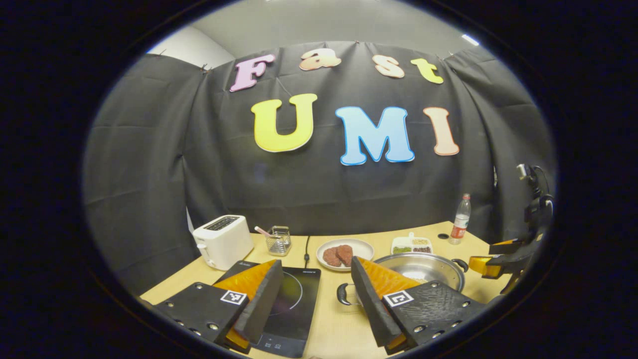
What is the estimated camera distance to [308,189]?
0.748 meters

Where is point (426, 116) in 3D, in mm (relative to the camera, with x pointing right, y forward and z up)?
(609, 670, 419)

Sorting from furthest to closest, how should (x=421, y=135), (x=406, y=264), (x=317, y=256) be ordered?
1. (x=421, y=135)
2. (x=317, y=256)
3. (x=406, y=264)

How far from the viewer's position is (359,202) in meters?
0.734

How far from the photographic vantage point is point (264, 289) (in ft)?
0.286

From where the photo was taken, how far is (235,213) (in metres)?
0.768

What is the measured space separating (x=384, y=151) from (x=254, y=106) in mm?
728

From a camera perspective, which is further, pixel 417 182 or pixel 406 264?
pixel 417 182

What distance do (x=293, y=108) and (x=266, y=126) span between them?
170 millimetres

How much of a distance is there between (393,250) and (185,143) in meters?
1.300

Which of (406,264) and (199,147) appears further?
(199,147)

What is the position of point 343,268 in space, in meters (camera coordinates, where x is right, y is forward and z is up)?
(0.079, 0.433, -0.308)

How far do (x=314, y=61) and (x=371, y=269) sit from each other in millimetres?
1127

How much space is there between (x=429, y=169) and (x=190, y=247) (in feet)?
4.676

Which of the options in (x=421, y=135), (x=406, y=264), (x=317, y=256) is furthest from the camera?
(x=421, y=135)

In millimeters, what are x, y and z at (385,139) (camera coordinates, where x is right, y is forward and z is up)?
(322, 699, 232)

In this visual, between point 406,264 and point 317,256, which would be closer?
point 406,264

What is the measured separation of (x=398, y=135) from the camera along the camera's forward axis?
0.690 m

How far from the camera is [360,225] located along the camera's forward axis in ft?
2.435

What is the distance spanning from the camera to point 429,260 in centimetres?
33.8

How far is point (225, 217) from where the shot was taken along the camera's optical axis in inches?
22.36

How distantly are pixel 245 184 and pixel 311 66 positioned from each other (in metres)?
0.876

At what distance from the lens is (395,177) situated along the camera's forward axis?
704mm
